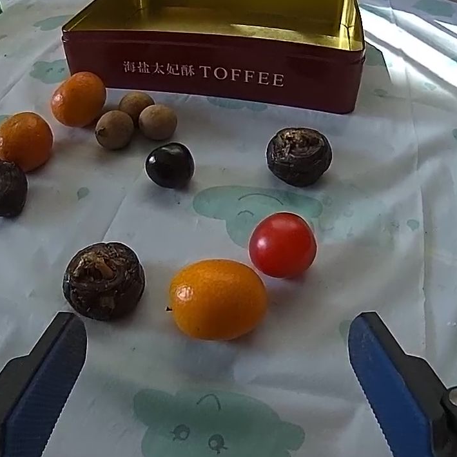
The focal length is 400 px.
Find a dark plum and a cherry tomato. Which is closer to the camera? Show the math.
Dark plum: at (169, 165), depth ≈ 21.7 cm
Cherry tomato: at (283, 245), depth ≈ 17.3 cm
Comparison: 17.3 < 21.7
Closer: cherry tomato
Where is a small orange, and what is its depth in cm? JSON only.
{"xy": [218, 299], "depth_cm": 15.1}
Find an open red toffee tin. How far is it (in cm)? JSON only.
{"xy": [220, 75], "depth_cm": 27.4}
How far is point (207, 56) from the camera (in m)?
0.27
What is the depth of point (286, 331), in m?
0.17
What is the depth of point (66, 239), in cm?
20.6
